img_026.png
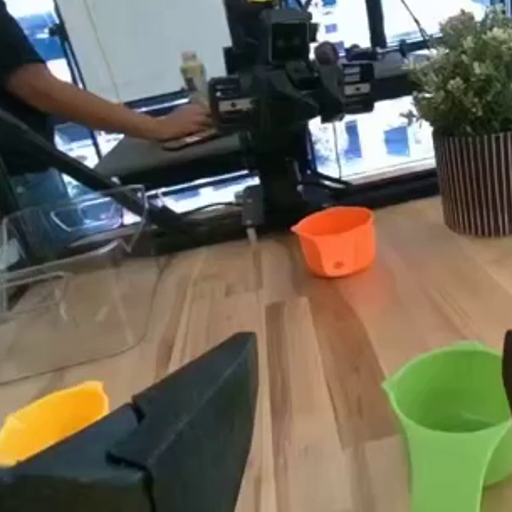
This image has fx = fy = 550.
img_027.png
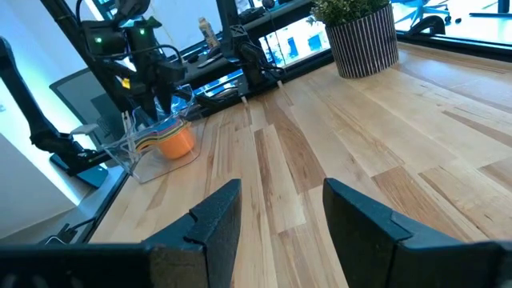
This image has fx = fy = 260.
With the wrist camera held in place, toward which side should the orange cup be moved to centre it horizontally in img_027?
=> right
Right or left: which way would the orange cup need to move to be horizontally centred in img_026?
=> left
